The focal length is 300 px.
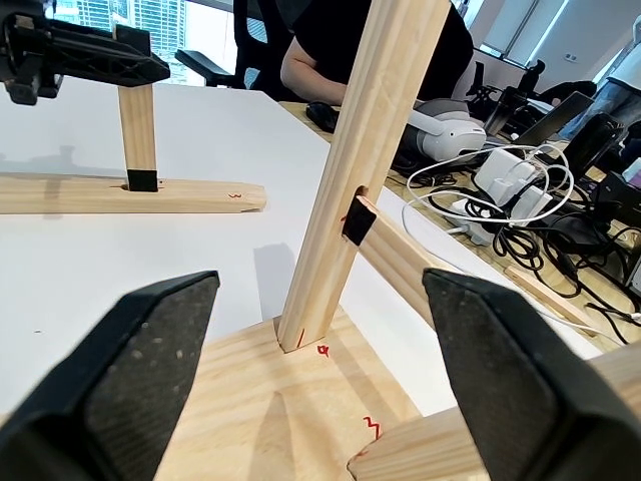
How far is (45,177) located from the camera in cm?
27.3

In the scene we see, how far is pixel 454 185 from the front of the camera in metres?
0.624

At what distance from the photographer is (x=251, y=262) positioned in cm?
30.2

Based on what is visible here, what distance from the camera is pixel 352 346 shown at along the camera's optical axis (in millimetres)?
233

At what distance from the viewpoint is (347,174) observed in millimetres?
162

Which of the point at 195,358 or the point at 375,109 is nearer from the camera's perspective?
the point at 195,358

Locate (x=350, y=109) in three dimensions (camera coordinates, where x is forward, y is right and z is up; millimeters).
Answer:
(152, 15, 74)

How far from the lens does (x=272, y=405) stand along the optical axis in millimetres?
185

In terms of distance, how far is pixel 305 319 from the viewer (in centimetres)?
20.4

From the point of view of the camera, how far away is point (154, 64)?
0.777ft

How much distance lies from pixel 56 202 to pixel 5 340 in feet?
0.448

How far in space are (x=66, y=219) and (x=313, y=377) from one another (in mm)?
261

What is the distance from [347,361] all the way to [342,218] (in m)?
0.109

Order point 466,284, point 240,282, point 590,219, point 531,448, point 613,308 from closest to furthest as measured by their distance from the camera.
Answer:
point 531,448 < point 466,284 < point 240,282 < point 613,308 < point 590,219

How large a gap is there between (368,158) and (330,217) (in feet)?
0.124

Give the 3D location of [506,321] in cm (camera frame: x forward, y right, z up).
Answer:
(6.3, 3.8, -1.3)

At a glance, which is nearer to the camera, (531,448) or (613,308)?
(531,448)

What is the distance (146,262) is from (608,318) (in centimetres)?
59.1

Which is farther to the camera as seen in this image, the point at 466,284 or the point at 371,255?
the point at 371,255

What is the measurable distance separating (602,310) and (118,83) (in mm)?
651

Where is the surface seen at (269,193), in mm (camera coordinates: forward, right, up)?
(400, -66, 85)

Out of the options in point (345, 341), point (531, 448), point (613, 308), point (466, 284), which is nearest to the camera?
point (531, 448)

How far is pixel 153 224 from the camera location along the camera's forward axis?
0.299 m
